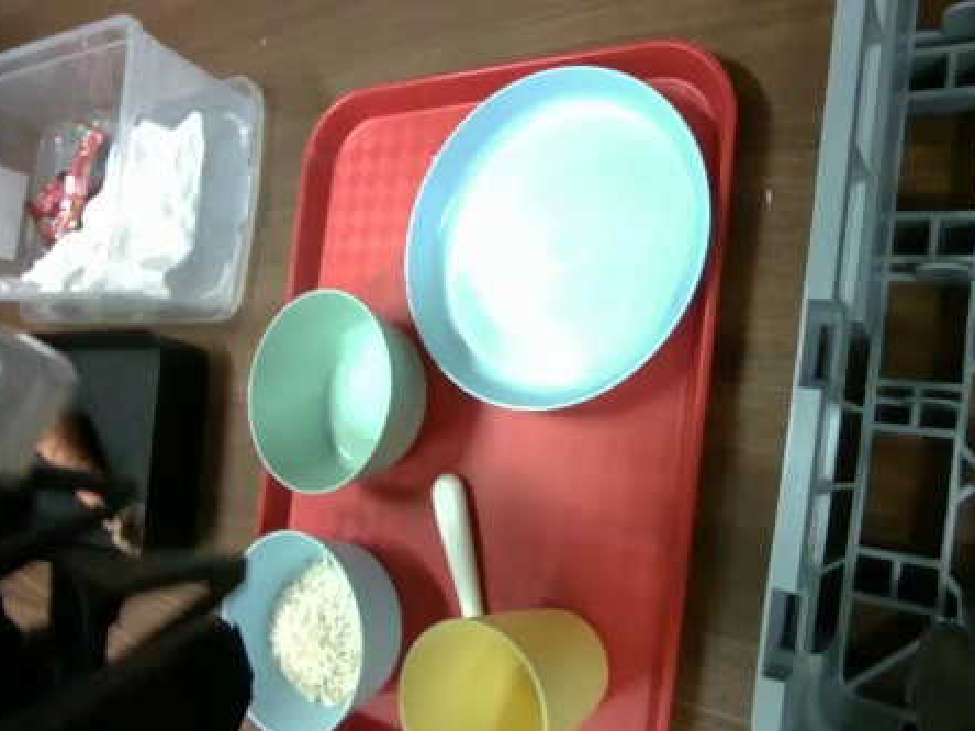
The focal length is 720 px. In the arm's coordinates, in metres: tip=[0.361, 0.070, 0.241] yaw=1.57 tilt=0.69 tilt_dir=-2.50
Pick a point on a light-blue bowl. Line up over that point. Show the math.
Light-blue bowl: at (290, 716)
Where the gripper would land: (784, 549)
Offset right in the picture: about -0.309 m
Offset up in the picture: about -0.123 m
Picture right, in the arm's axes = (cos(yaw), sin(yaw)) = (cos(1.57), sin(1.57)) = (0.001, 1.000)
Picture up, in the arm's axes = (-sin(yaw), cos(yaw)) = (-1.000, 0.001)
Move = offset right * picture right + offset up * picture up = -0.309 * (0.001, 1.000) + (-0.123) * (-1.000, 0.001) = (0.123, -0.309) m
Target = tip + move = (0.361, 0.070) + (0.123, -0.309) = (0.484, -0.239) m
Distance to move = sqrt(0.123^2 + (-0.309)^2) = 0.333 m
Lined up to begin with (within 0.02 m)? 0.333 >= 0.02, so no
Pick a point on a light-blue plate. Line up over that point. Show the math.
Light-blue plate: at (561, 218)
Where the gripper would land: (784, 549)
Offset right in the picture: about -0.134 m
Offset up in the picture: about 0.163 m
Picture right, in the arm's axes = (cos(yaw), sin(yaw)) = (cos(1.57), sin(1.57)) = (0.001, 1.000)
Picture up, in the arm's axes = (-sin(yaw), cos(yaw)) = (-1.000, 0.001)
Move = offset right * picture right + offset up * picture up = -0.134 * (0.001, 1.000) + 0.163 * (-1.000, 0.001) = (-0.163, -0.134) m
Target = tip + move = (0.361, 0.070) + (-0.163, -0.134) = (0.198, -0.064) m
Distance to move = sqrt((-0.163)^2 + (-0.134)^2) = 0.211 m
Lined up to begin with (within 0.02 m)? 0.211 >= 0.02, so no
